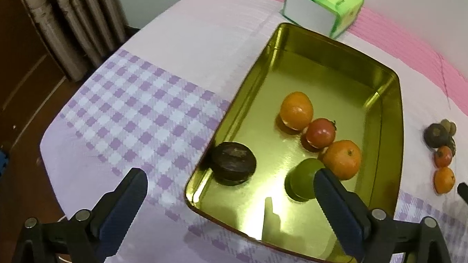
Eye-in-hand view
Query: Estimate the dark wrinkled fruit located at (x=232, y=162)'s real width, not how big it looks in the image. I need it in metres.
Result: It measures about 0.040m.
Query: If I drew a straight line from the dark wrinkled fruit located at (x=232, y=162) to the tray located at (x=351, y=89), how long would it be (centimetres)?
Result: About 19.6cm, straight-line.
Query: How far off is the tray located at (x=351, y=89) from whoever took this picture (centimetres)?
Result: Looks like 25.6cm.
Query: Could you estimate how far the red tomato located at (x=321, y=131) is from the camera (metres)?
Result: Approximately 0.197m.
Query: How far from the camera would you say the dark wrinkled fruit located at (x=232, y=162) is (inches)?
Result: Approximately 6.9in.
